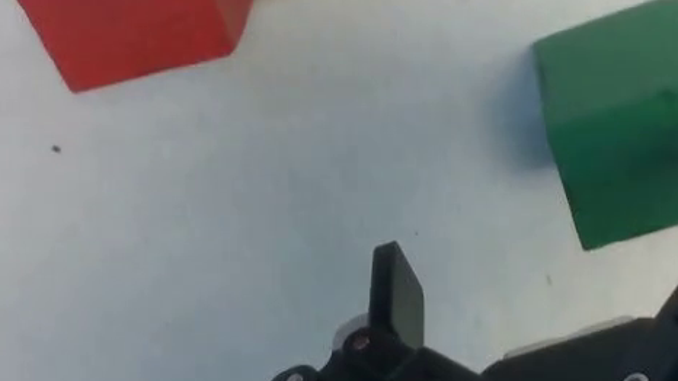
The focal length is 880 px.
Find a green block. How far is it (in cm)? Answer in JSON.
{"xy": [632, 115], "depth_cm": 24.3}
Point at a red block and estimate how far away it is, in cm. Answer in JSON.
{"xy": [131, 9], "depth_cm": 22.5}
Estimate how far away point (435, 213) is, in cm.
33.2
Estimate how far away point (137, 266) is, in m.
0.350
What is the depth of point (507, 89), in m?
0.296
